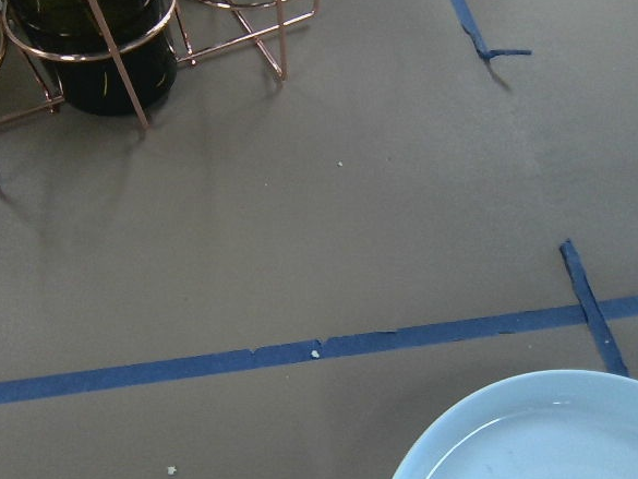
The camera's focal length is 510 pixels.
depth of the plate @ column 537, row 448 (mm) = 216
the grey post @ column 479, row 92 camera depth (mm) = Can't see any grey post.
